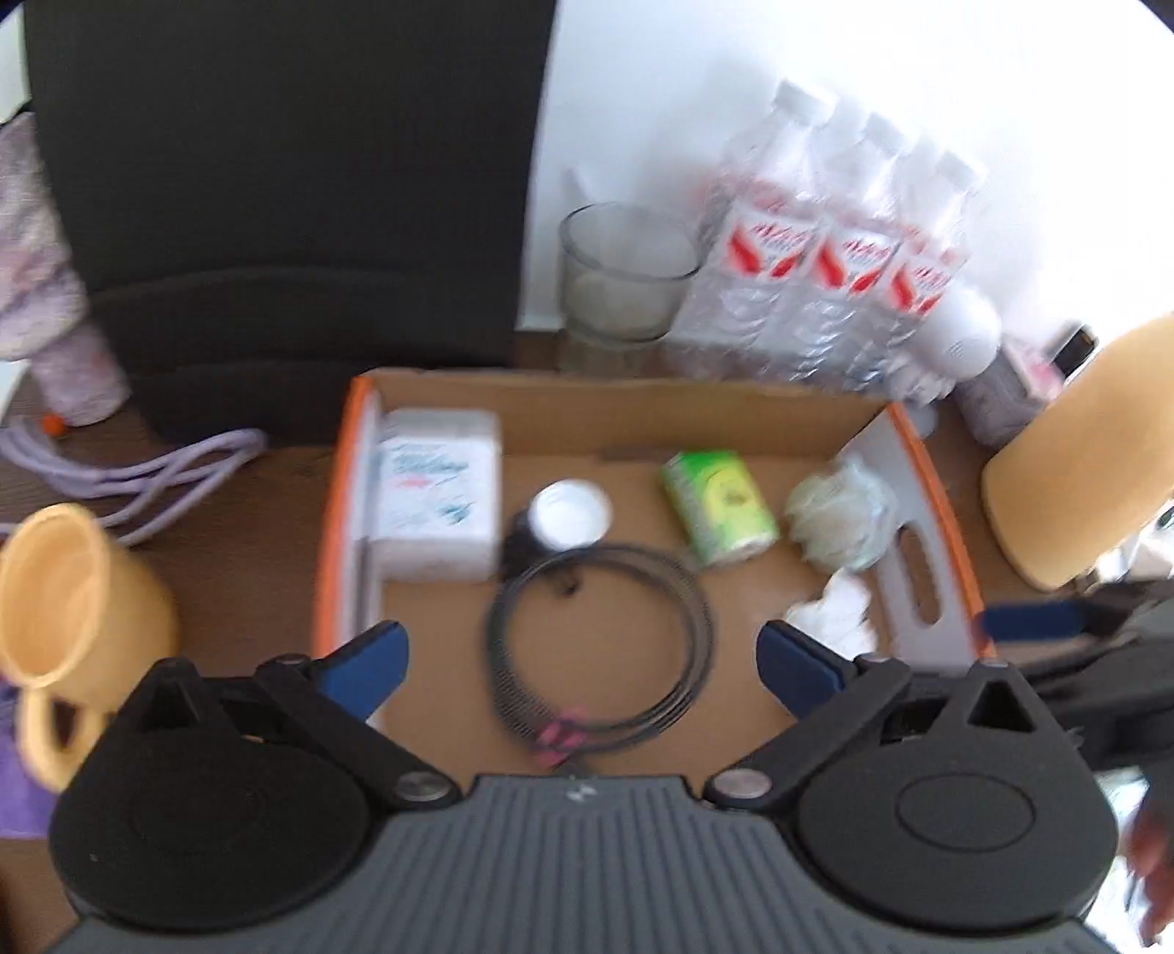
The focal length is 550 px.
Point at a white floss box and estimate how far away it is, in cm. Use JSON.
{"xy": [438, 494], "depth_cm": 26.5}
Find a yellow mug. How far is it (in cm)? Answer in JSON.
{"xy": [124, 617], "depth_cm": 19.0}
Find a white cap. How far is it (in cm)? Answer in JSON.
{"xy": [808, 104], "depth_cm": 22.1}
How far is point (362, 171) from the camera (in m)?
0.181
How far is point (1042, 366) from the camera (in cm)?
40.1
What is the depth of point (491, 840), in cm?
4.9
